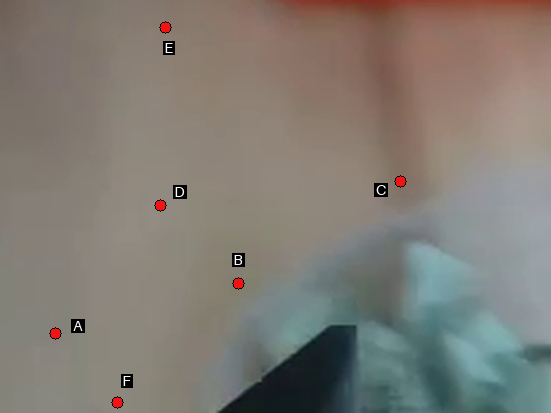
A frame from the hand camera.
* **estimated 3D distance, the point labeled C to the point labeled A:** 10.4 cm
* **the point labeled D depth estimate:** 21.7 cm
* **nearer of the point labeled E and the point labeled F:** the point labeled F
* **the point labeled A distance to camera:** 20.3 cm
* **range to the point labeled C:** 23.4 cm
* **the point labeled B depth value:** 21.5 cm
